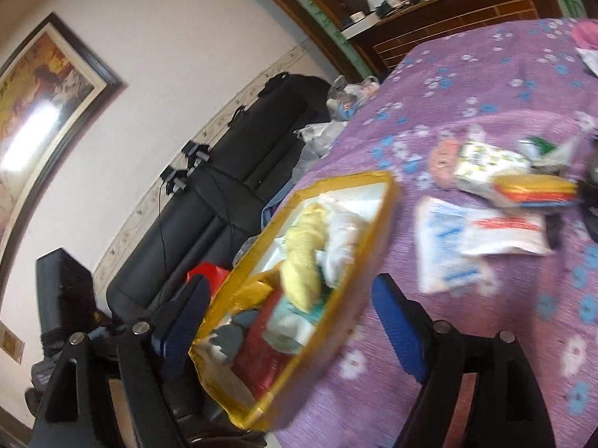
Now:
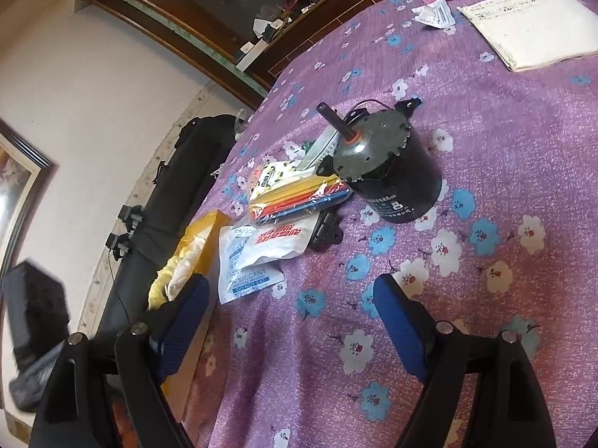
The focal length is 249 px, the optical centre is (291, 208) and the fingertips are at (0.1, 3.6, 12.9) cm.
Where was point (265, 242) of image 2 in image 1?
[500, 230]
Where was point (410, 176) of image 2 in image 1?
out of view
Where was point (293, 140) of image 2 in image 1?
[482, 126]
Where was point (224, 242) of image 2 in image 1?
[422, 216]
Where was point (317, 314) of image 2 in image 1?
[548, 318]
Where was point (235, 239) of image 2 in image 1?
[435, 215]
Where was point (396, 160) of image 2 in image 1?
out of view
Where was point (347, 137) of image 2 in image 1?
out of view
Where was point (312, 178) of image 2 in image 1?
[549, 178]
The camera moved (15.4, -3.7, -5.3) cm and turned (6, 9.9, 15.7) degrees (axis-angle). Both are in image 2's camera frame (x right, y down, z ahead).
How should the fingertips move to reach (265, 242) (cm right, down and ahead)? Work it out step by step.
Match in image 1: (500, 230)
Lens distortion: too large to triangulate
Estimated depth ≈ 20.7 cm
Right of the camera = (x − centre x) × depth ÷ focal length = (265 − 291) × 20.7 ÷ 249 = -2.2 cm
Down from the camera = (y − centre y) × depth ÷ focal length = (242 − 208) × 20.7 ÷ 249 = 2.8 cm
From the fingertips = (right, down, depth) − fingertips = (-2.2, 2.8, 20.7) − (0.1, 3.6, 12.9) = (-2.3, -0.8, 7.8) cm
Between the fingers? no
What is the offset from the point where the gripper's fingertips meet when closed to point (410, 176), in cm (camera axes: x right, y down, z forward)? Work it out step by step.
Match in image 1: out of view, so can't triangulate
Estimated depth ≈ 12.9 cm
Right of the camera ≈ 6.8 cm
Down from the camera ≈ -1.8 cm
From the fingertips = (right, down, depth) − fingertips = (6.8, -1.8, 12.9) − (0.1, 3.6, 12.9) = (6.7, -5.4, 0.0) cm
Between the fingers? no
